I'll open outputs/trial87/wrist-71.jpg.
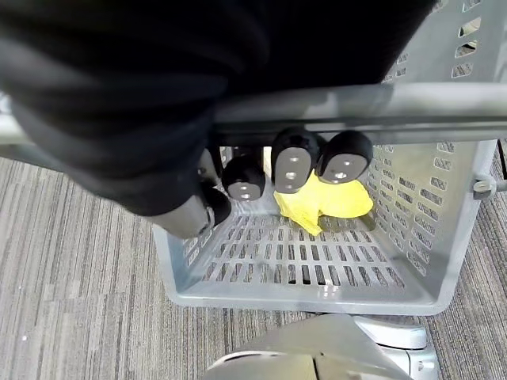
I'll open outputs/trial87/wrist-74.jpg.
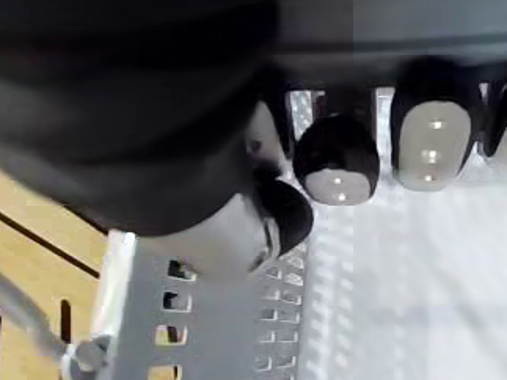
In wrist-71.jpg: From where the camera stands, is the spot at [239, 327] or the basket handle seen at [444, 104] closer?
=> the basket handle seen at [444, 104]
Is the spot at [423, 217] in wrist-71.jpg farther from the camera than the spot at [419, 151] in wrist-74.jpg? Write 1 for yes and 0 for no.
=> 1
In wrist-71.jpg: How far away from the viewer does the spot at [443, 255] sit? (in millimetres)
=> 211 millimeters
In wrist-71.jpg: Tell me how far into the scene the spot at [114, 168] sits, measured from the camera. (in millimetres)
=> 56 millimeters
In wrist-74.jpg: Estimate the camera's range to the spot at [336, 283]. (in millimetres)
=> 341 millimeters
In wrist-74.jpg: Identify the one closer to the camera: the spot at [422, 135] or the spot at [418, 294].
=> the spot at [422, 135]
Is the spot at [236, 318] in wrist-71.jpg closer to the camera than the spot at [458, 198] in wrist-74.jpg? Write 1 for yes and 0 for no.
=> 0
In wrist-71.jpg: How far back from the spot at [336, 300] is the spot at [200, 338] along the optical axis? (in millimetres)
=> 349 millimeters
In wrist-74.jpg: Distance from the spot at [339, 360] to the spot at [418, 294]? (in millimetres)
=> 73 millimeters
